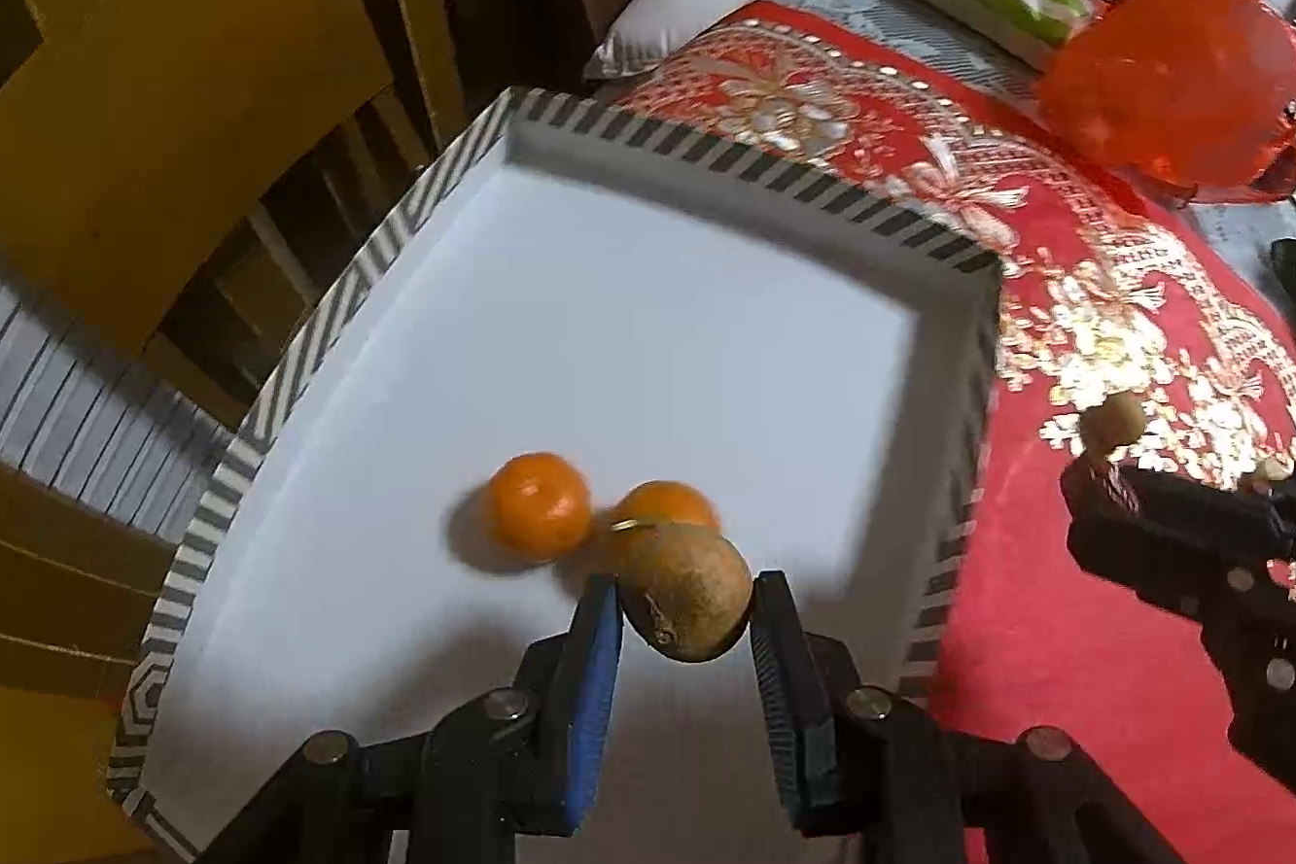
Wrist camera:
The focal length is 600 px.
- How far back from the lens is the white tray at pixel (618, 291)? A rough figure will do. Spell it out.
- Twenty-three centimetres
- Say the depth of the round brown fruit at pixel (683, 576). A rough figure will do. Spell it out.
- Eleven centimetres
